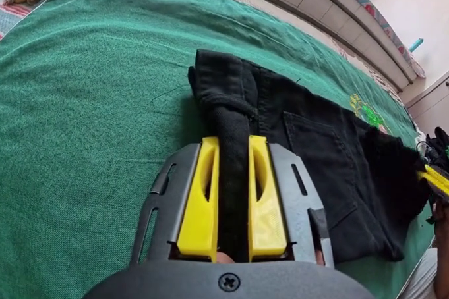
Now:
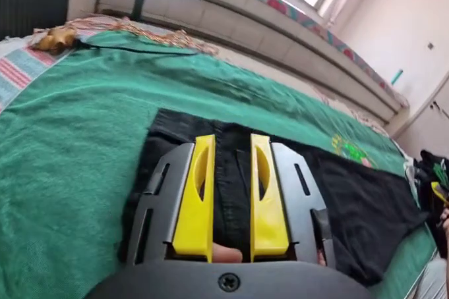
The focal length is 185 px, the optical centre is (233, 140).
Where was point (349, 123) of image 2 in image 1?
[368, 84]
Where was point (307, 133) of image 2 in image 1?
[325, 87]
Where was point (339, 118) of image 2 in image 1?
[358, 76]
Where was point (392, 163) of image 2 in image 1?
[406, 135]
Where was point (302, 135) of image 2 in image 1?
[320, 88]
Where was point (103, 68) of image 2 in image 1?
[83, 8]
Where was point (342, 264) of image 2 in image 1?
[354, 246]
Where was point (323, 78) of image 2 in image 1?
[340, 31]
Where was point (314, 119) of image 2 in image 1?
[332, 73]
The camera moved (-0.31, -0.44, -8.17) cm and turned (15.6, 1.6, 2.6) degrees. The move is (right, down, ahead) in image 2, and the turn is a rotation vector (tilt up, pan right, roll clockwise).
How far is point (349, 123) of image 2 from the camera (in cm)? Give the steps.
Same point in image 1: (368, 84)
Lens distortion: too large to triangulate
Estimated depth ~ 90.9 cm
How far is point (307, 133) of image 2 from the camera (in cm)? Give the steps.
Same point in image 1: (325, 87)
Lens distortion: too large to triangulate
Estimated depth ~ 63.6 cm
